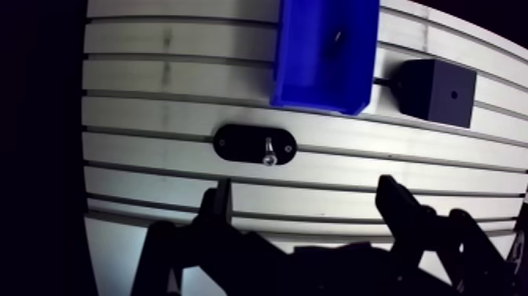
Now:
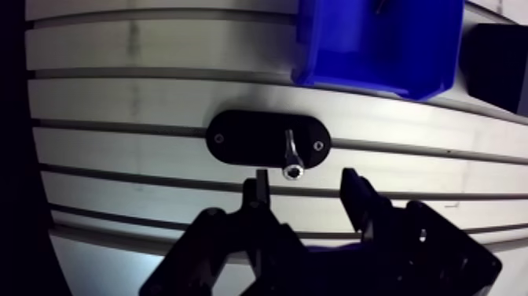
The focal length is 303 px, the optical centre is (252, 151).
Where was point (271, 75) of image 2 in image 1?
[257, 102]
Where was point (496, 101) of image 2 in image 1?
[417, 114]
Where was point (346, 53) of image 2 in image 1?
[307, 86]
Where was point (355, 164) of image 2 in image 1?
[316, 163]
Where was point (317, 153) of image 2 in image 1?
[287, 154]
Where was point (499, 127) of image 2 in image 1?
[431, 136]
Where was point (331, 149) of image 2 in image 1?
[298, 152]
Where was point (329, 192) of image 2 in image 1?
[297, 183]
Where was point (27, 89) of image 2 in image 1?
[81, 103]
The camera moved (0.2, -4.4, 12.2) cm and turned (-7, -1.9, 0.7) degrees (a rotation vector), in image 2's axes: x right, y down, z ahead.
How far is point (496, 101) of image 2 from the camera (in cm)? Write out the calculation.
Match in image 1: (417, 114)
Lens distortion: too large to triangulate
Depth ≈ 19.5 cm
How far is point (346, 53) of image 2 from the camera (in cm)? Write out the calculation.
Match in image 1: (307, 86)
Lens distortion: too large to triangulate
Depth ≈ 22.7 cm
